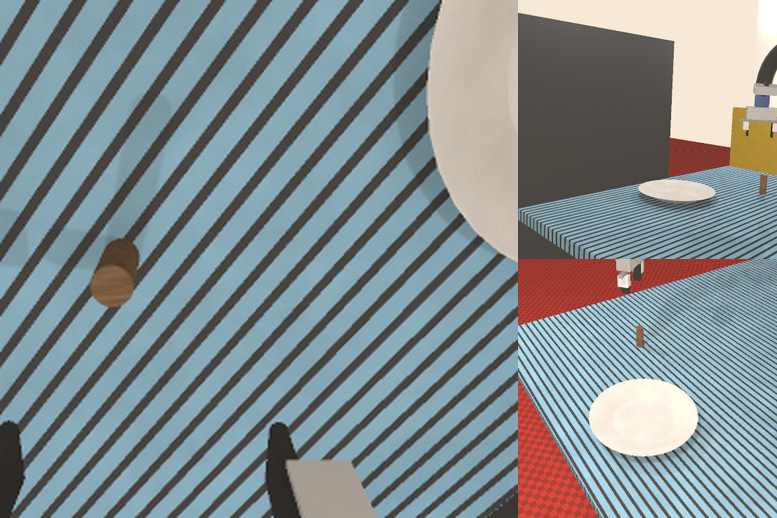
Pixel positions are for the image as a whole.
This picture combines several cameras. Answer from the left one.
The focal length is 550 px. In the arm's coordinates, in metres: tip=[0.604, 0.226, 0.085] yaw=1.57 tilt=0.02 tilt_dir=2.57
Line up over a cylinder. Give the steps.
Cylinder: at (116, 274)
Spot straight below the gripper: (157, 275)
Gap right in the picture ≈ -0.018 m
Gap up in the picture ≈ 0.016 m
Picture right, in the arm's axes = (cos(yaw), sin(yaw)) = (cos(1.57), sin(1.57)) = (0.001, 1.000)
Picture up, in the arm's axes = (-sin(yaw), cos(yaw)) = (-1.000, 0.001)
Move = gap right × picture right + gap up × picture up = -0.018 × (0.001, 1.000) + 0.016 × (-1.000, 0.001) = (-0.016, -0.018) m
New position = tip + move = (0.604, 0.226) + (-0.016, -0.018) = (0.588, 0.208) m
Length of the move = √((-0.016)² + (-0.018)²) = 0.024 m
Lined up before moving (within 0.02 m)? 0.024 ≥ 0.02, so no
